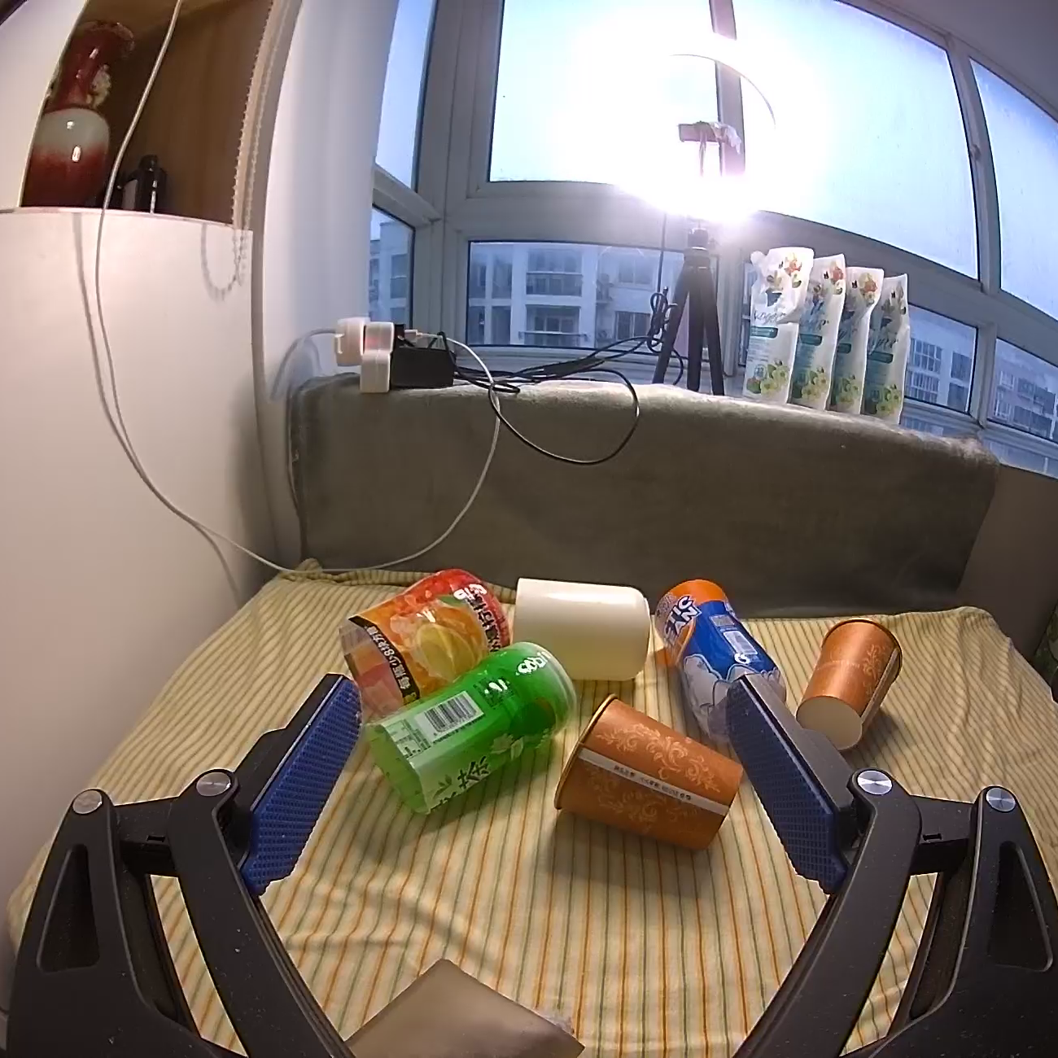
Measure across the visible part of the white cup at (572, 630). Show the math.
Physical size ≈ 9.7 cm
Edges: (511, 626), (649, 637)
Size in pixels = √((649 - 511)² + (637 - 626)²) = 138 px
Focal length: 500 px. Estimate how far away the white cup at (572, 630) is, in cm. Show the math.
Depth = focal length · physical size / size in pixels = 500 · 9.7 / 138 = 35.1 cm
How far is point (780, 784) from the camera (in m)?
0.079
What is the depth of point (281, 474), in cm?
50.5
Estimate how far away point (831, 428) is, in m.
0.440
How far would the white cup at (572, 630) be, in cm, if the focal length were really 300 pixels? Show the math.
Depth = focal length · physical size / size in pixels = 300 · 9.7 / 138 = 21.1 cm
